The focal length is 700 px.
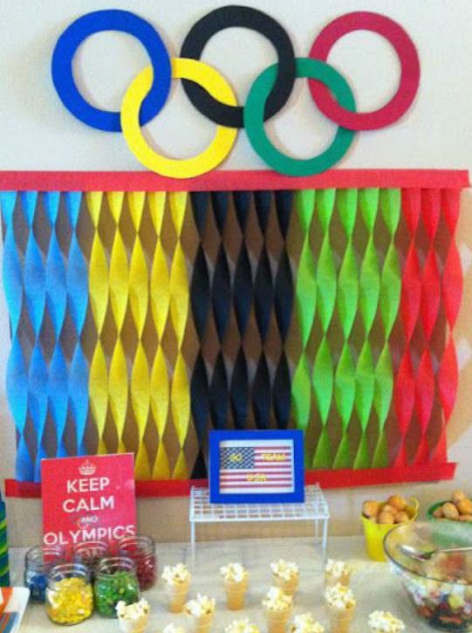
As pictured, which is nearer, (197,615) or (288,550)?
(197,615)

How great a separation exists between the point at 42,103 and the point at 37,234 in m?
0.25

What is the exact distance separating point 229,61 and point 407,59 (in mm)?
342

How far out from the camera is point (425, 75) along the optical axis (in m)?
1.36

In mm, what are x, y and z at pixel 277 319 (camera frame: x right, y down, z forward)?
(83, 5, 1381)

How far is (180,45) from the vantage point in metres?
1.32

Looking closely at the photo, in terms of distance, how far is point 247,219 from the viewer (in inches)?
52.8

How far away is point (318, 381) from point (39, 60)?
82 cm

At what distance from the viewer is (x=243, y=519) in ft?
4.32

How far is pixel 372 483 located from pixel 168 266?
24.2 inches

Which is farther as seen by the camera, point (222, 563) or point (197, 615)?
point (222, 563)

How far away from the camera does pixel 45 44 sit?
1305 mm

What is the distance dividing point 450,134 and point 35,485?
3.56ft

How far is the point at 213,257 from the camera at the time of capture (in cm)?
137

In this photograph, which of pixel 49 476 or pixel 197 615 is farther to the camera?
pixel 49 476

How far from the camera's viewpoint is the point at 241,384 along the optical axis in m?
1.39

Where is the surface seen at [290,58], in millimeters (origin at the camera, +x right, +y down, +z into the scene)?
(104, -489, 1316)

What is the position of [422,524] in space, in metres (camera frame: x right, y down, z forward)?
(0.36, 0.40, 1.34)

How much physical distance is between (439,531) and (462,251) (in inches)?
22.0

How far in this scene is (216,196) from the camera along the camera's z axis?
1.34 m

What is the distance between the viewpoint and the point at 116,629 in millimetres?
1193
